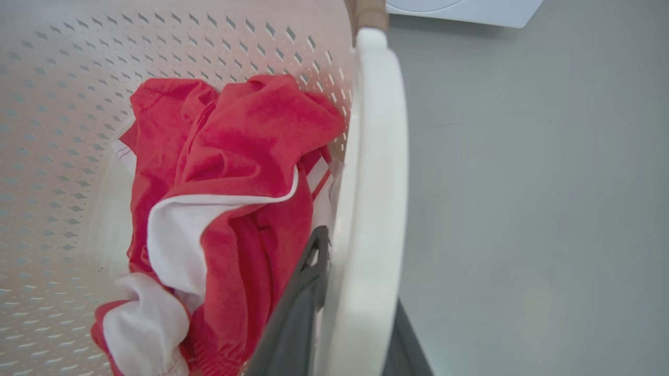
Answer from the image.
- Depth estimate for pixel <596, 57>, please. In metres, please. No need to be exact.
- 0.23 metres
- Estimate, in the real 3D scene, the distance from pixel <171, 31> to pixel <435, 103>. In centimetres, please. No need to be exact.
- 22 centimetres
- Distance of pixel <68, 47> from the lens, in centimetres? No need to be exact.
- 17 centimetres
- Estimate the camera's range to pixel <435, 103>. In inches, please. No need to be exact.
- 9 inches
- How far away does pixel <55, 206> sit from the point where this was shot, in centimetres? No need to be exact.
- 20 centimetres
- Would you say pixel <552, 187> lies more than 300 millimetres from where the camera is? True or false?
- false
